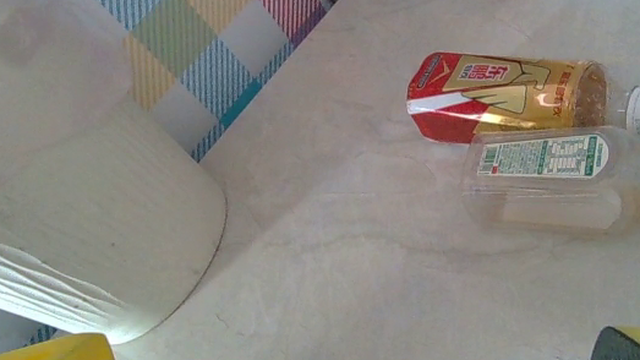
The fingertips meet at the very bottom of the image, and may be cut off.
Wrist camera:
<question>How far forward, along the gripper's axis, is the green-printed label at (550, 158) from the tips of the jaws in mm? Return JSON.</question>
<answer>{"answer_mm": 201}</answer>
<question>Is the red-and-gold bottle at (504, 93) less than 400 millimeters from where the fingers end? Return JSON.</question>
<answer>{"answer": true}</answer>
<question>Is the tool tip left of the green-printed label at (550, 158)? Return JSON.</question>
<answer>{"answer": true}</answer>
